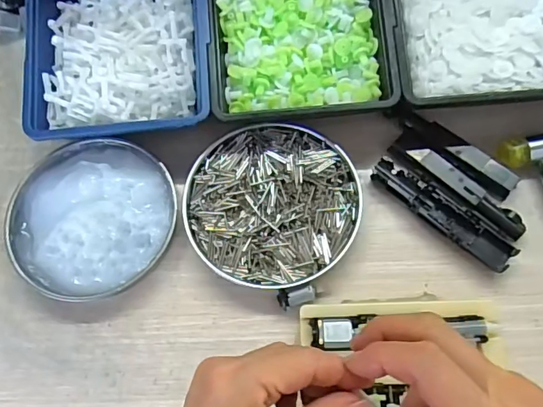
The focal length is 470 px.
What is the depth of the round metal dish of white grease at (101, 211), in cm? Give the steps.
Endpoints: (5, 218), (177, 218)
True span ~ 13.8 cm
Span in the image = 177 - 5 = 172 px
Depth = focal length * true span / span in the image = 470 * 13.8 / 172 = 37.7 cm
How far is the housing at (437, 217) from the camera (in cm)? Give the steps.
Endpoints: (374, 165), (509, 265)
True span ~ 13.1 cm
Span in the image = sqrt((509 - 374)**2 + (265 - 165)**2) = 168 px
Depth = focal length * true span / span in the image = 470 * 13.1 / 168 = 36.6 cm
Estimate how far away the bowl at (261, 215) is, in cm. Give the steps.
Endpoints: (181, 205), (363, 205)
True span ~ 14.5 cm
Span in the image = 363 - 181 = 182 px
Depth = focal length * true span / span in the image = 470 * 14.5 / 182 = 37.4 cm
